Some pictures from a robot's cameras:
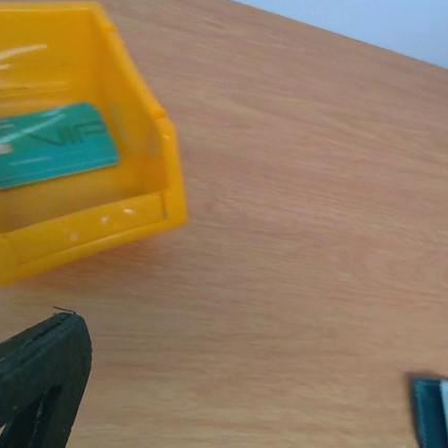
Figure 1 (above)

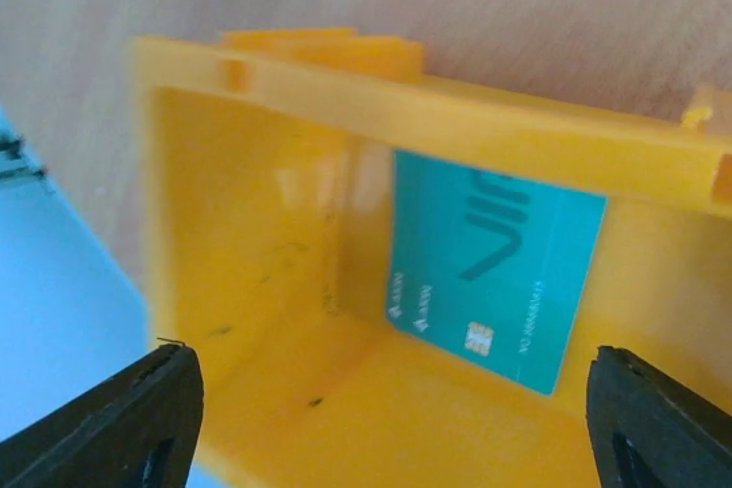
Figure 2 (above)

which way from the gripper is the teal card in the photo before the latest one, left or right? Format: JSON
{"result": "left"}
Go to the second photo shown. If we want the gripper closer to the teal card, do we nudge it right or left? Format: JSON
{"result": "right"}
